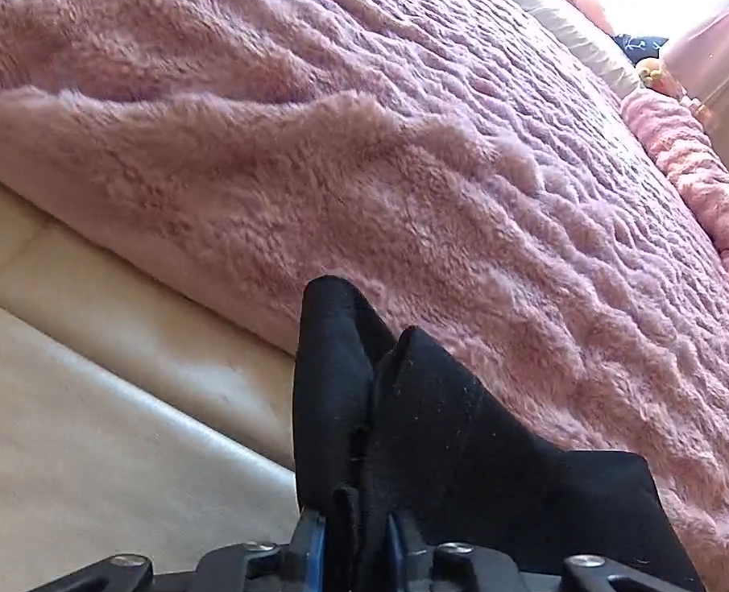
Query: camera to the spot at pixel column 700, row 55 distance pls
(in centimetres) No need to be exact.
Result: From the lens, the spot at pixel column 700, row 55 is about 197 centimetres away.
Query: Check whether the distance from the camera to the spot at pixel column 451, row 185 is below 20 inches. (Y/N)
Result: Y.
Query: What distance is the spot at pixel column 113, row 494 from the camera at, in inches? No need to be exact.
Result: The spot at pixel column 113, row 494 appears at a camera distance of 8 inches.
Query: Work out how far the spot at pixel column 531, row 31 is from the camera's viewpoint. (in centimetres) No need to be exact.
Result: In camera coordinates, the spot at pixel column 531, row 31 has a depth of 161 centimetres.
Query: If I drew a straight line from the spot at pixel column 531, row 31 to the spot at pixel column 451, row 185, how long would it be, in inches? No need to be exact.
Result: In the real scene, the spot at pixel column 531, row 31 and the spot at pixel column 451, row 185 are separated by 57 inches, point to point.
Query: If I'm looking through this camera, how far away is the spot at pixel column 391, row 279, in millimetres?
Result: The distance between the lens and the spot at pixel column 391, row 279 is 361 millimetres.
